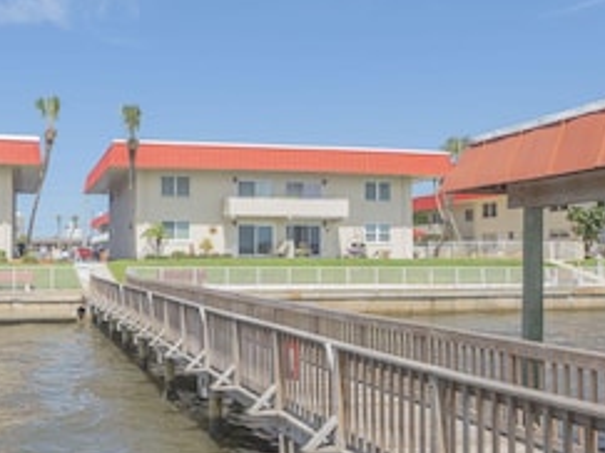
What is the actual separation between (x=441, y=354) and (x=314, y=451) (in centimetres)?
307

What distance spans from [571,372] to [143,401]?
26.4ft

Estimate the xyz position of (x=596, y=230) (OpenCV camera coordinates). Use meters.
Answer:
(18.27, 0.32, 57.10)

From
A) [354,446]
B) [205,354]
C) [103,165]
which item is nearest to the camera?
[354,446]

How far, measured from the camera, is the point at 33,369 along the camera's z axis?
17.3m

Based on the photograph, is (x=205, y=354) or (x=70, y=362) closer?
(x=205, y=354)

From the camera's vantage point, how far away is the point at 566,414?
4.87m

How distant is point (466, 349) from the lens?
9.94m

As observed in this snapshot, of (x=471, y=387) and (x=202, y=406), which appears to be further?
(x=202, y=406)

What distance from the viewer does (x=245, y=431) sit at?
12392mm

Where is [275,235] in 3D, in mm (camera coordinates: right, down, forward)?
(-1831, 552, 48443)

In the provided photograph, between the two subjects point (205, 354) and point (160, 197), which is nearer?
point (205, 354)

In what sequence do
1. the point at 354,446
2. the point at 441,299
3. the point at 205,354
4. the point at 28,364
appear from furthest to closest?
the point at 441,299
the point at 28,364
the point at 205,354
the point at 354,446

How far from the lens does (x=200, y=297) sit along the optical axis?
17.1 metres

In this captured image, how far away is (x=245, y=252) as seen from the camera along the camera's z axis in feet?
157

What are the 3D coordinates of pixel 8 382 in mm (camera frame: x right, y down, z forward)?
(-5978, 3191, 15662)

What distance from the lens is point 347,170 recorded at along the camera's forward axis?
47930mm

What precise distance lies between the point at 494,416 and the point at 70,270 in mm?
26073

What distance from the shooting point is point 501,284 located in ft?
121

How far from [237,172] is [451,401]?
41.7 meters

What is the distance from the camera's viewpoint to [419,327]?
33.7 ft

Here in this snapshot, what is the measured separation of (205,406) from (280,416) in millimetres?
5263

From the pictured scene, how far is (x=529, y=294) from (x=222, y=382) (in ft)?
13.1
